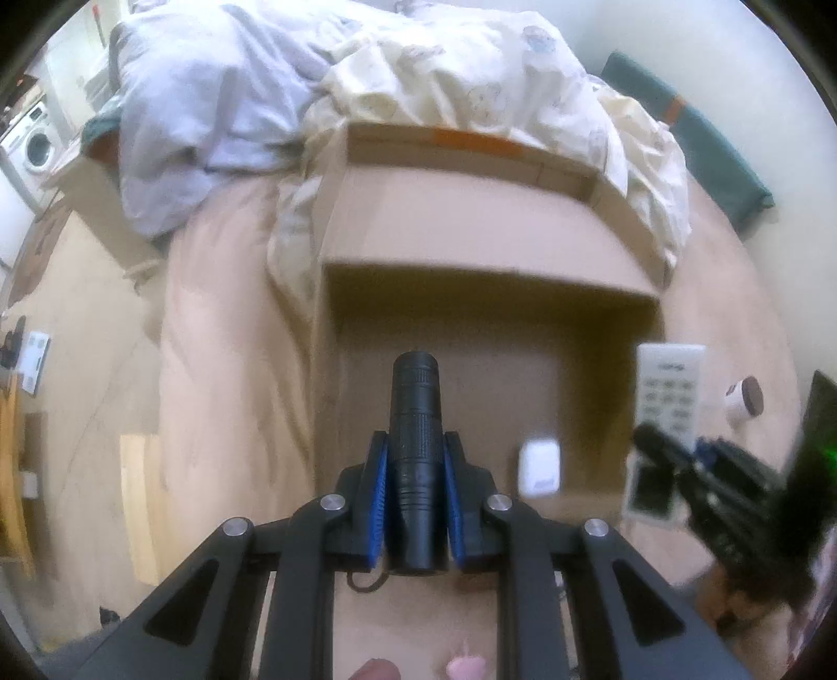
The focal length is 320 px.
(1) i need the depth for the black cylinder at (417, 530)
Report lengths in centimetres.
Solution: 8.6
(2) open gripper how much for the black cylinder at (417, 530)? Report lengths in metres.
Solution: 0.018
